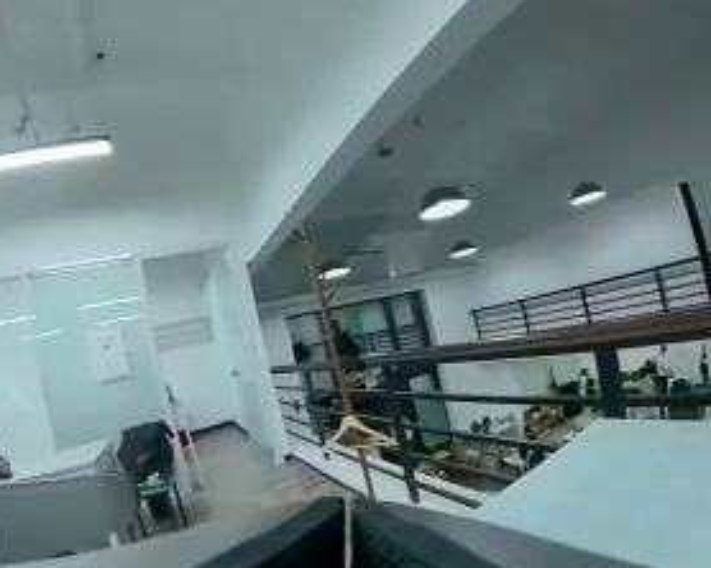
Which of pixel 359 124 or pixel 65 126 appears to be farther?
pixel 65 126

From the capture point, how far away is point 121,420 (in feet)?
10.11

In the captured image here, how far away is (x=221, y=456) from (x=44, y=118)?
160.41 inches

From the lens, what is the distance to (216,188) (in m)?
3.93

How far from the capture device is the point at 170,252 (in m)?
3.60

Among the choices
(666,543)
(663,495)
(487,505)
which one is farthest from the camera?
(487,505)

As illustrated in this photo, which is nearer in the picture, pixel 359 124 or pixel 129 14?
pixel 359 124

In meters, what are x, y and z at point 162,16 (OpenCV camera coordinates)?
(-1.411, -2.006, 2.409)

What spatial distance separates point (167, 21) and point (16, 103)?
152.4 cm

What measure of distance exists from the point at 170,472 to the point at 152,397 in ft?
3.43

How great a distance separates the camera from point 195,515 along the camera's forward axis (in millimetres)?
2622

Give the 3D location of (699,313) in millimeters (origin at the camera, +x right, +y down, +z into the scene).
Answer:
(865, 61, 791)

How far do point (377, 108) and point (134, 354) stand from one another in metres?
3.04

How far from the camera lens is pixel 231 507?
8.793ft

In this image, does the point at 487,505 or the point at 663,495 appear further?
the point at 487,505

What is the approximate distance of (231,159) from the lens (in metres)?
4.04

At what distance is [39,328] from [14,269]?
615 mm

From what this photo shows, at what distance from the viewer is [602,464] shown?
2.273ft

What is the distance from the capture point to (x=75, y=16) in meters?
2.09

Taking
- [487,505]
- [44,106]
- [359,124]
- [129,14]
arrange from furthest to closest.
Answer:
[44,106] > [129,14] > [359,124] > [487,505]

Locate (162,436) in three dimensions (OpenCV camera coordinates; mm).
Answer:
(-1445, 1125, 2582)

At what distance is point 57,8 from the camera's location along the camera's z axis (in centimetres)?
197.7

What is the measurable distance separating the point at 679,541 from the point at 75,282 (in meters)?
4.21
